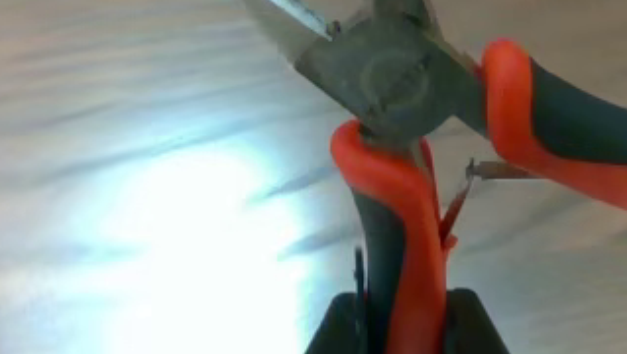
Query: dist pixel (260, 177) to pixel (16, 197), in cm? Number only.
Result: 9
Query: Taking depth into account, what's the distance between pixel (116, 162) and pixel (44, 34), in cm? Number only.
Result: 5
Query: depth from camera for pixel (260, 177)
(Unit: cm) Number only.
Result: 23
Query: Please give distance of pixel (240, 353) from pixel (97, 48). (Unit: cm) Number only.
Result: 13
